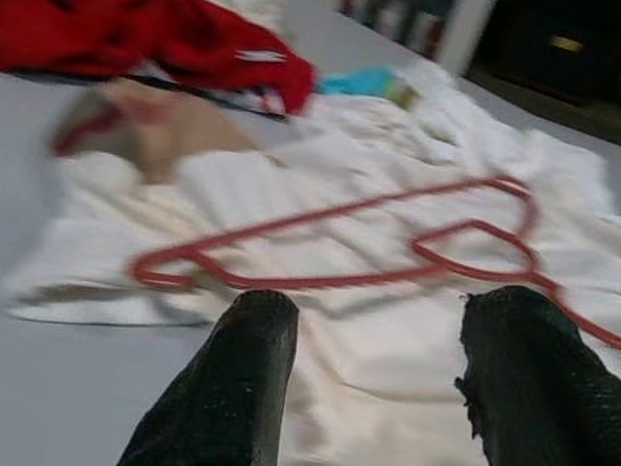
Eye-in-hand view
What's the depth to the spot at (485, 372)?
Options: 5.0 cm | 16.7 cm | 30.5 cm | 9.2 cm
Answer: 9.2 cm
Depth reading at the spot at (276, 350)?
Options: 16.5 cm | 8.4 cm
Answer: 8.4 cm
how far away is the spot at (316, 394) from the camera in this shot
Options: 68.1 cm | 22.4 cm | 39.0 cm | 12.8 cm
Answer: 22.4 cm
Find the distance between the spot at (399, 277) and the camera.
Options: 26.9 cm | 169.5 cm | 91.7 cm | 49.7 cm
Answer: 26.9 cm
